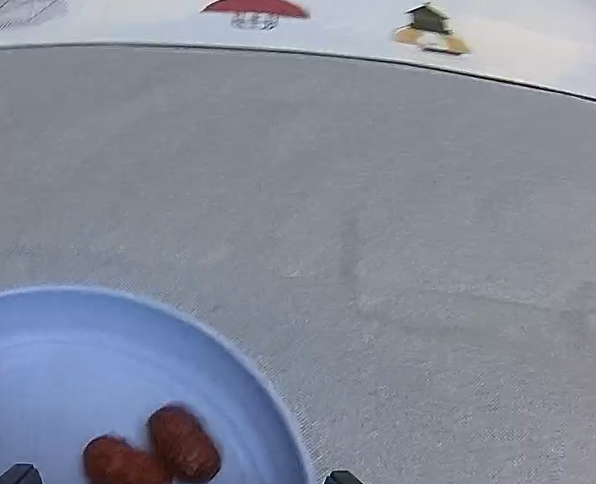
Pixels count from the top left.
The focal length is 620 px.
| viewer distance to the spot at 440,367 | 10.6 in |
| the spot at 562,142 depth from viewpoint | 15.7 in |
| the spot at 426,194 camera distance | 13.6 in |
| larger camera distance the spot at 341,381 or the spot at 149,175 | the spot at 149,175 |
